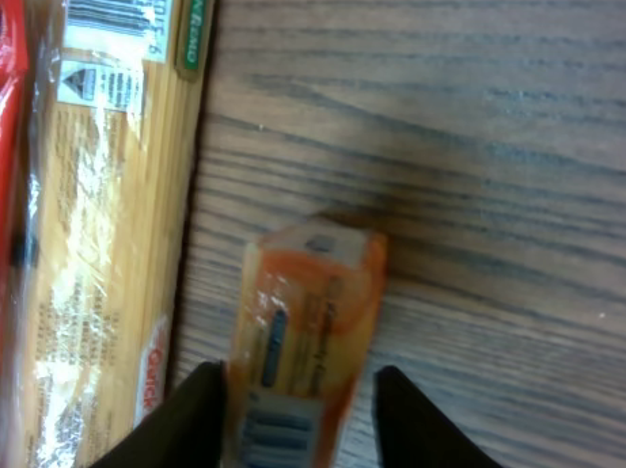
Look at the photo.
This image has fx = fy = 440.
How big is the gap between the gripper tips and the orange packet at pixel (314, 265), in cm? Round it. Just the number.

3

